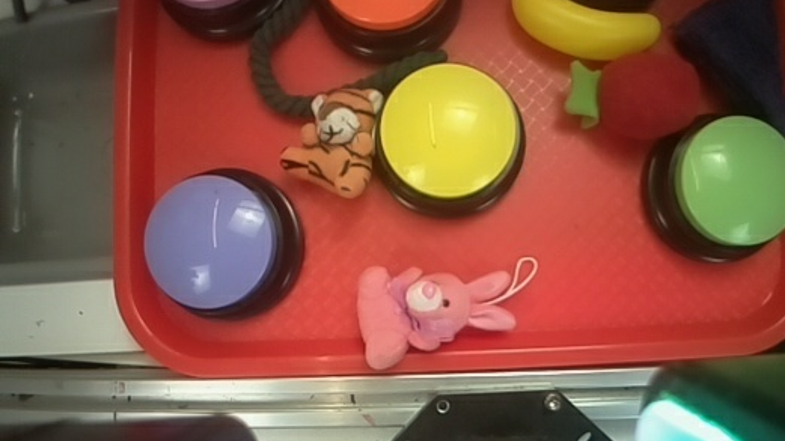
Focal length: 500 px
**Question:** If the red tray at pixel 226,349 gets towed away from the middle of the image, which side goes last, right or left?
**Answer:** right

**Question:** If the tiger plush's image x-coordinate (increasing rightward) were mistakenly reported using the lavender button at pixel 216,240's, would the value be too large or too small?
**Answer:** too small

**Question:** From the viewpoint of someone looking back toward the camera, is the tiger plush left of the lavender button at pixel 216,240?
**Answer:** yes

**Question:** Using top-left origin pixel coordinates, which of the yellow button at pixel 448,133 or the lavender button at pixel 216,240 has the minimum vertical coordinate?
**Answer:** the yellow button

